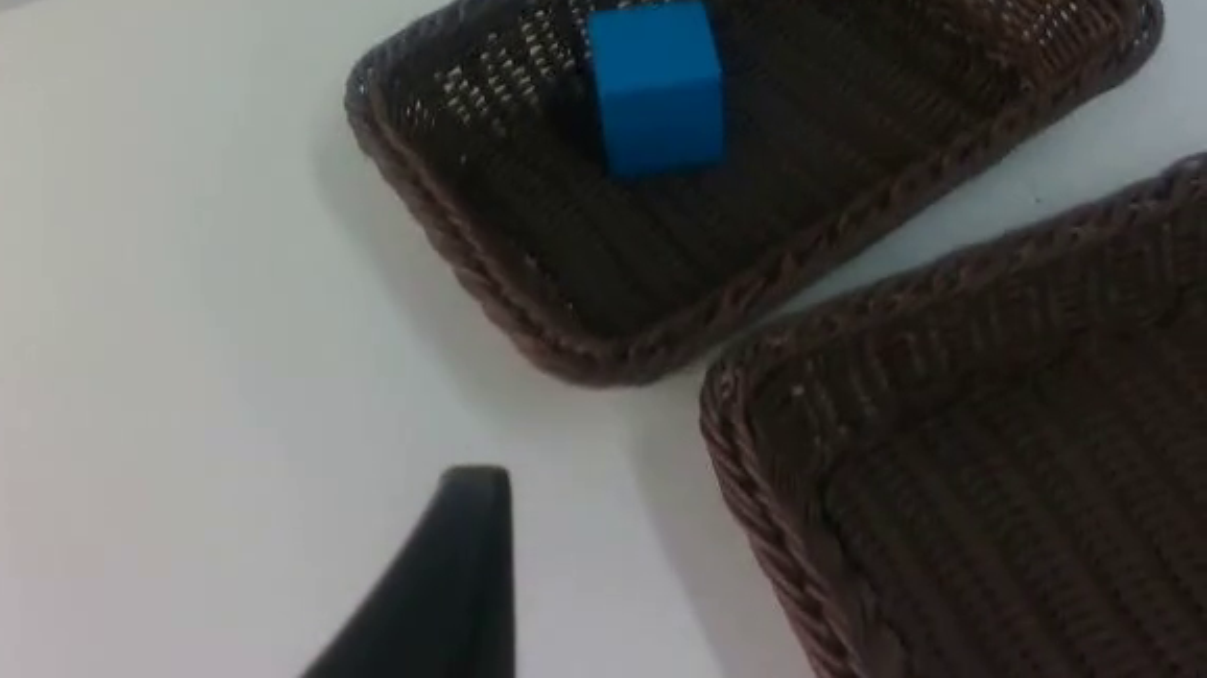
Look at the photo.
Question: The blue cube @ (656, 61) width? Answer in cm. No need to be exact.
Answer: Around 5 centimetres.

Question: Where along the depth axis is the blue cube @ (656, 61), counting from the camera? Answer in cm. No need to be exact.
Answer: Around 51 centimetres.

